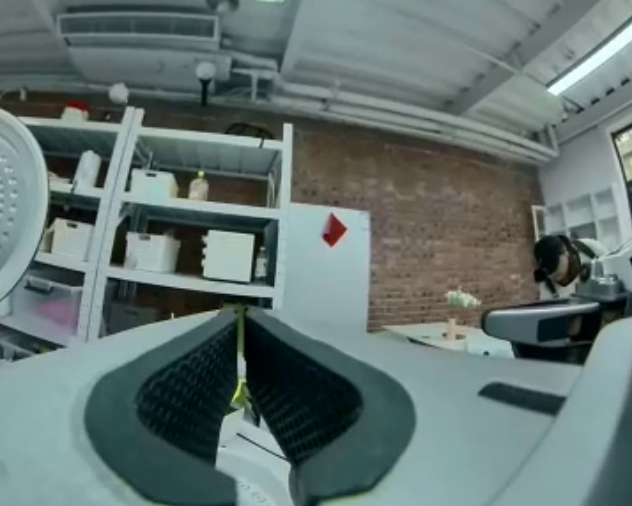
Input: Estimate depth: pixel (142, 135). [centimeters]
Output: Approximately 120.7 cm.
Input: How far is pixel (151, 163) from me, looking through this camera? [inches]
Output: Approximately 66.0 in.
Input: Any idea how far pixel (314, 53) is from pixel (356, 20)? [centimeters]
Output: Approximately 47.0 cm.
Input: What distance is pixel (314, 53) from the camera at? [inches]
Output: Approximately 72.6 in.
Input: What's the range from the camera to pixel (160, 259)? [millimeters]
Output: Approximately 1325 mm.
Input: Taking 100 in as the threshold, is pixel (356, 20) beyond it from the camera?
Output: No.
